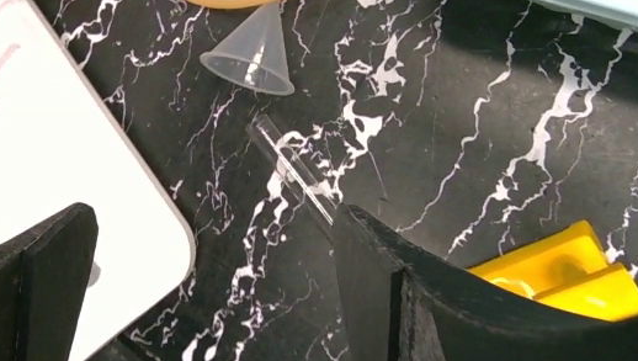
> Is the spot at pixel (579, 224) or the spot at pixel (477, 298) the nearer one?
spot at pixel (477, 298)
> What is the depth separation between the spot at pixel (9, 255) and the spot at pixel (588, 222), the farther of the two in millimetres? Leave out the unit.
231
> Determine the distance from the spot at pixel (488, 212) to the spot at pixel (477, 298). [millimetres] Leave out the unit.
268
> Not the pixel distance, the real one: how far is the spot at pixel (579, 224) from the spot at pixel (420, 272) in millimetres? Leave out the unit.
262
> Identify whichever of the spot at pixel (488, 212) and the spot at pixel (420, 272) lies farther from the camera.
spot at pixel (488, 212)
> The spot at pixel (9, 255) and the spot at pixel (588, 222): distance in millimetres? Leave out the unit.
311
